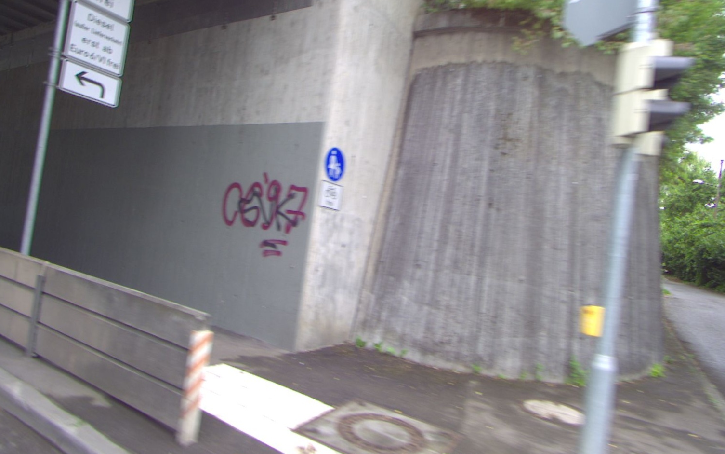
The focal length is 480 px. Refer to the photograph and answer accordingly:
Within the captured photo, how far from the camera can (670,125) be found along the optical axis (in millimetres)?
3011

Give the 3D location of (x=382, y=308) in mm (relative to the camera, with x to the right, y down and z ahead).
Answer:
(261, 1024, 6196)

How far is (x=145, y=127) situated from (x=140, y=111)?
35 cm

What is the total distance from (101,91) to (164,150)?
1.94 meters

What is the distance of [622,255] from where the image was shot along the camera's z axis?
3.16 m

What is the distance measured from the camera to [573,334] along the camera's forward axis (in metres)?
5.82

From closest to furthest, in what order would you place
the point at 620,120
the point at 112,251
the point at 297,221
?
the point at 620,120 < the point at 297,221 < the point at 112,251

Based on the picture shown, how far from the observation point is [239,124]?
639 centimetres

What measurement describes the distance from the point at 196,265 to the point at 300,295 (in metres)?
1.90

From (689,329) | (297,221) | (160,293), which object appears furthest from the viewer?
(689,329)

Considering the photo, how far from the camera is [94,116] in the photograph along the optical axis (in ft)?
27.8

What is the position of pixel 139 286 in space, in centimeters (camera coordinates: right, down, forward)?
(-340, 87, 723)

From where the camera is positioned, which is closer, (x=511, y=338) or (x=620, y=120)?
(x=620, y=120)

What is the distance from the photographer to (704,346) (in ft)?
31.2

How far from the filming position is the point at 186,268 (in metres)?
6.68

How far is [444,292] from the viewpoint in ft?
19.4

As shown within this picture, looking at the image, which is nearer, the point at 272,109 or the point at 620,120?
the point at 620,120

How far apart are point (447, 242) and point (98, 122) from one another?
6.51 meters

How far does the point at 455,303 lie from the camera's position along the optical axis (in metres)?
5.86

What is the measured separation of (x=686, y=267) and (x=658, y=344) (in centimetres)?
3513

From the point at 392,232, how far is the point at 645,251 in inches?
138

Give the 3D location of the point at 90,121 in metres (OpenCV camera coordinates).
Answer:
(-4.88, -1.82, 8.55)

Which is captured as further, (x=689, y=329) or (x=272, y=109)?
(x=689, y=329)
